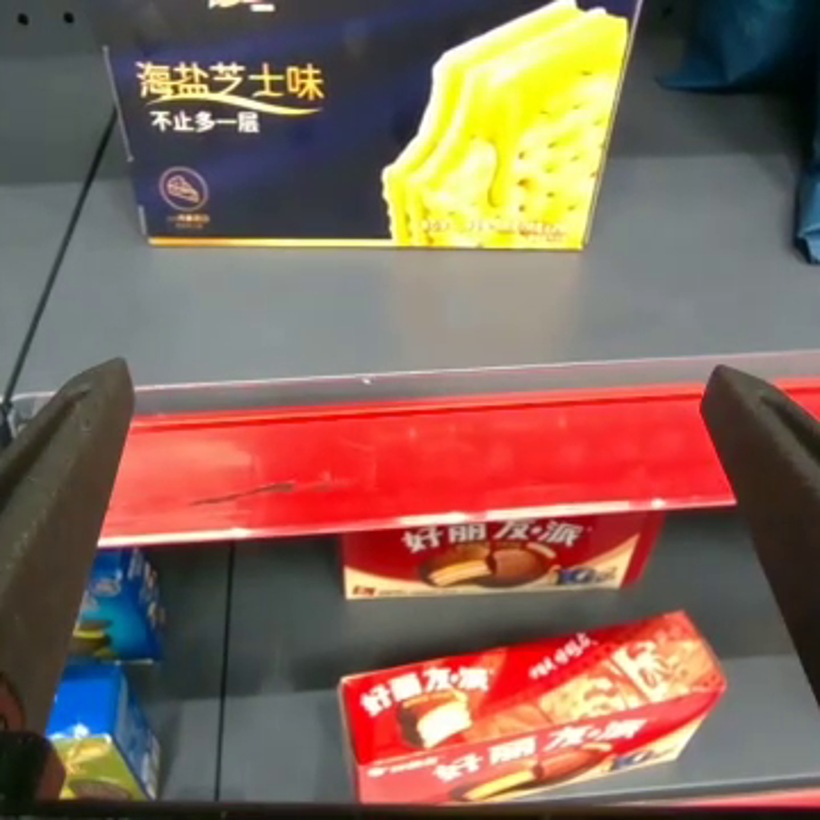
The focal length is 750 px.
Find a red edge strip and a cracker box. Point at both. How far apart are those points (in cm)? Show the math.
Red edge strip: at (397, 465), depth: about 22.3 cm
Cracker box: at (372, 115), depth: about 23.1 cm
Difference in the image plane: about 10.9 cm
Depth difference = 23.1 - 22.3 = 0.8 cm
Total distance = sqrt(difference in the image plane^2 + depth difference^2) = sqrt(10.9^2 + 0.8^2) = 10.9 cm
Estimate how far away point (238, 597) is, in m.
0.626
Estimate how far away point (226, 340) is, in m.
0.231
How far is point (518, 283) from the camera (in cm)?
25.0
